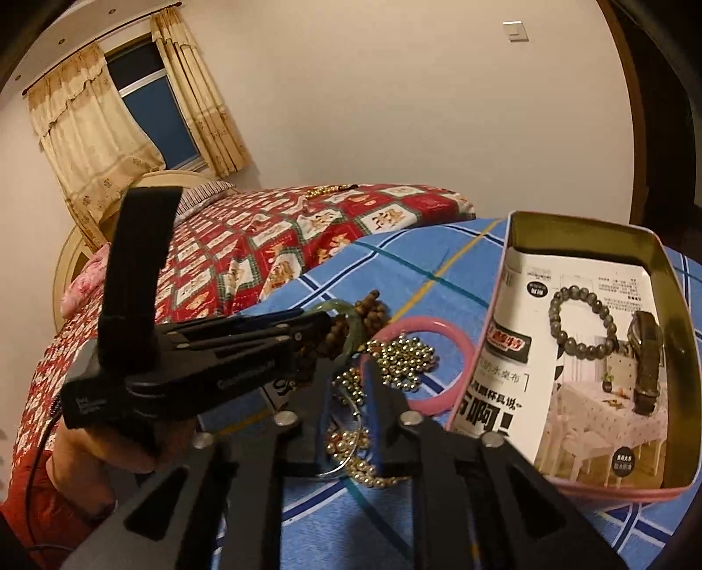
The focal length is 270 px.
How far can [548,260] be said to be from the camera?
0.616ft

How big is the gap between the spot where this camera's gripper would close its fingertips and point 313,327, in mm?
61

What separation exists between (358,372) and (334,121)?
5.991ft

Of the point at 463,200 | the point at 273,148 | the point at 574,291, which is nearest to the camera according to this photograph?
the point at 574,291

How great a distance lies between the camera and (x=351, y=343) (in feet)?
0.609

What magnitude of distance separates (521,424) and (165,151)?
8.033ft

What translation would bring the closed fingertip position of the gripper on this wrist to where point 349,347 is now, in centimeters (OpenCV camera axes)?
(0.3, -0.3, 5.5)

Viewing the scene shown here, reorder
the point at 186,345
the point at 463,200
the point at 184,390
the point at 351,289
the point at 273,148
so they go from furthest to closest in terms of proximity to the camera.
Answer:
the point at 273,148
the point at 463,200
the point at 351,289
the point at 186,345
the point at 184,390

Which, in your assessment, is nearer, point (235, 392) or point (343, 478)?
point (235, 392)

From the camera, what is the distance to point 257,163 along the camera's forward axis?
2036 millimetres

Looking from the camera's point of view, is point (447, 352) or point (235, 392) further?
point (447, 352)

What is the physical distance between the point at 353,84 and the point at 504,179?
39.69 inches

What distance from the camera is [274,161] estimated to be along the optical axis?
6.930ft

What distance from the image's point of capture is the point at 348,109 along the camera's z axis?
1.365 m

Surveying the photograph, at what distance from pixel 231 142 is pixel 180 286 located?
1868 millimetres

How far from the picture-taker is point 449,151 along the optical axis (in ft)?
3.731

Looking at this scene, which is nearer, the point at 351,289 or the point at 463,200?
the point at 351,289

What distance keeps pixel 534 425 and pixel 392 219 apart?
0.343 m

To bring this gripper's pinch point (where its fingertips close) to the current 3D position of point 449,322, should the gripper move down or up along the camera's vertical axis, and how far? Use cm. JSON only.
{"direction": "up", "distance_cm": 2.0}

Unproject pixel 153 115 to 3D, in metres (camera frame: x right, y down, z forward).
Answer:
(-1.523, -1.488, 1.364)

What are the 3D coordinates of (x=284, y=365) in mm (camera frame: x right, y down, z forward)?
(-29, 32, 128)

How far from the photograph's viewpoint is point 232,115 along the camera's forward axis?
1730mm

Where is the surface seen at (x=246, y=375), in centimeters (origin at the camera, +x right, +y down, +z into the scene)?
(-4.3, 3.4, 11.0)

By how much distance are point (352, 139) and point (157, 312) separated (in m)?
1.602

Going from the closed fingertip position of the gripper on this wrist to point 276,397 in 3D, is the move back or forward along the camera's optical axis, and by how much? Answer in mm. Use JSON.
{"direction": "forward", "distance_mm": 62}

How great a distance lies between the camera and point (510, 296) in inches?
6.99

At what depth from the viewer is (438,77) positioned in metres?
0.873
